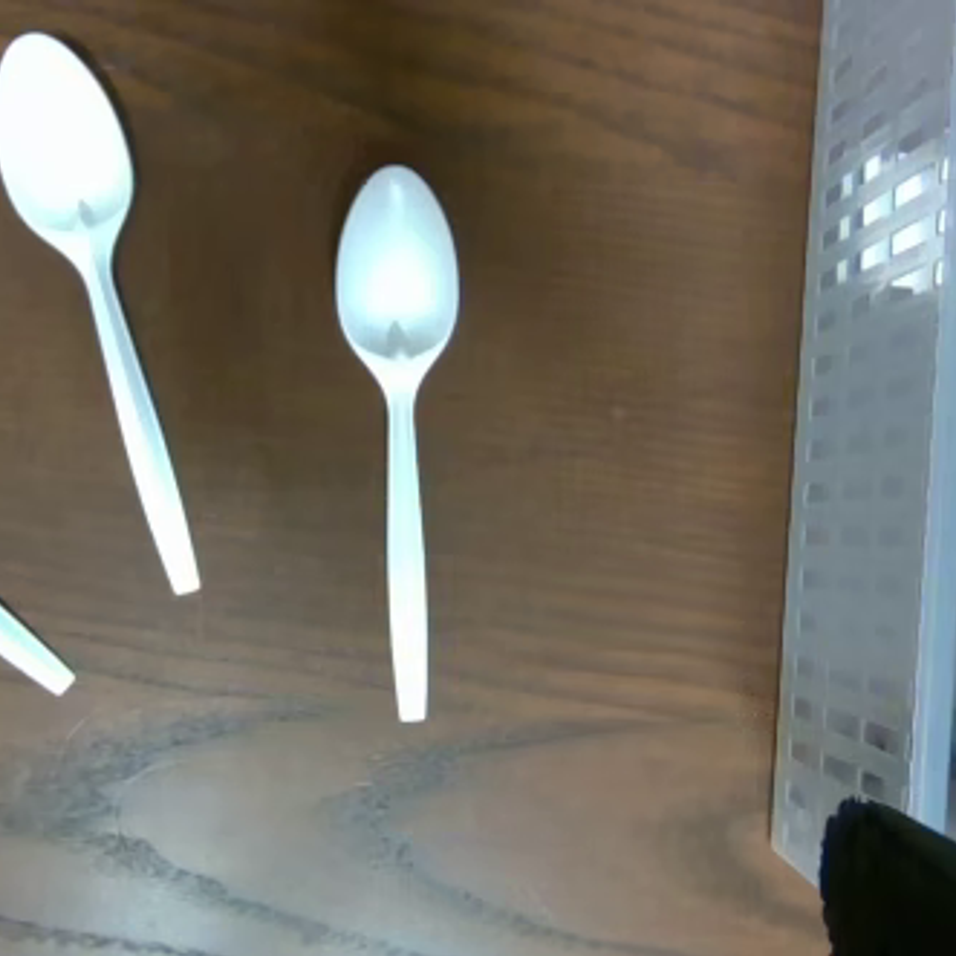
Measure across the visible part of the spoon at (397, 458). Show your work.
Physical span ≈ 16.3 cm
Opposite edges: (397, 166), (397, 700)
Apparent span = 700 − 166 = 534 px
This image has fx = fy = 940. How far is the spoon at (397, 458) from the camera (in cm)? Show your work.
Depth = focal length × physical span ÷ apparent span = 940 × 16.3 ÷ 534 = 28.7 cm
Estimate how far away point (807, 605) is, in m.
0.30
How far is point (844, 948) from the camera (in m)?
0.09
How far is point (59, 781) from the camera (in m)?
0.29
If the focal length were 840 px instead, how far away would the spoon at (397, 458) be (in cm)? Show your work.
Depth = focal length × physical span ÷ apparent span = 840 × 16.3 ÷ 534 = 25.6 cm
